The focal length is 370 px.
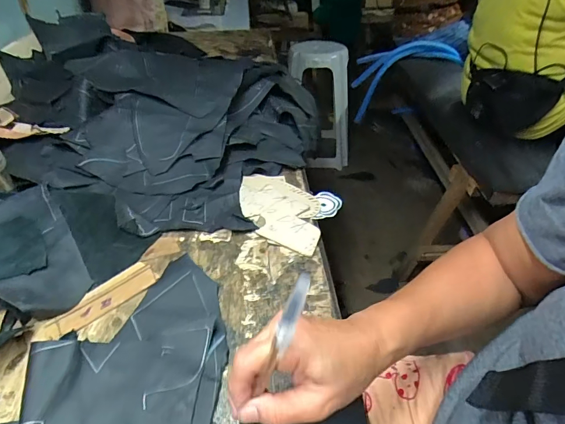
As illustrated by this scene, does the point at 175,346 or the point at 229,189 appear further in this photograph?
the point at 229,189

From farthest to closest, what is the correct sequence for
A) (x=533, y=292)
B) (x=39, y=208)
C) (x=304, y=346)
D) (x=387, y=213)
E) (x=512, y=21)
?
(x=387, y=213) → (x=512, y=21) → (x=39, y=208) → (x=533, y=292) → (x=304, y=346)

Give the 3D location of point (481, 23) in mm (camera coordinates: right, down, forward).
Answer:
(538, -509, 1006)

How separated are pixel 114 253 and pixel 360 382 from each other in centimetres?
32.7

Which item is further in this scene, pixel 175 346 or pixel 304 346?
pixel 175 346

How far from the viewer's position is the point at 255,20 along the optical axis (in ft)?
7.204

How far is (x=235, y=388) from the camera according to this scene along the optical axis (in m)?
0.245

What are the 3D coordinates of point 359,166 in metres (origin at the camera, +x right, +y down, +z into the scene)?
(0.396, -0.232, 1.910)

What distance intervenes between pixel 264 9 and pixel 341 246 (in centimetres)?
167.3

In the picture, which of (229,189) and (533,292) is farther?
(229,189)

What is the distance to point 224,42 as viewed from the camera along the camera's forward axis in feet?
3.844

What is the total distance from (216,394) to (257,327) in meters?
0.076

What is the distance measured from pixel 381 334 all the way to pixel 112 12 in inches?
56.79

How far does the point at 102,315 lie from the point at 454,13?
1892 mm

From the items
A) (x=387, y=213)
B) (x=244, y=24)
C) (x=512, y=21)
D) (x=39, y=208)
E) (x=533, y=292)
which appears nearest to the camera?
(x=533, y=292)

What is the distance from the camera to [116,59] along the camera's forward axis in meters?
0.700

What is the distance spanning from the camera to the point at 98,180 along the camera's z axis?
553 mm

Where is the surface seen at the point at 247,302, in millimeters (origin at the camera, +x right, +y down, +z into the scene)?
(-37, 97, 398)

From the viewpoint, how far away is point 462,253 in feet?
1.179

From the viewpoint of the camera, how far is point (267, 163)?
1.917ft

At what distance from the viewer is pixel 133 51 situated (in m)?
0.728

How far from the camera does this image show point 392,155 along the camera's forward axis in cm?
196.7

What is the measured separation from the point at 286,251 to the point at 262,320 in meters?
0.103
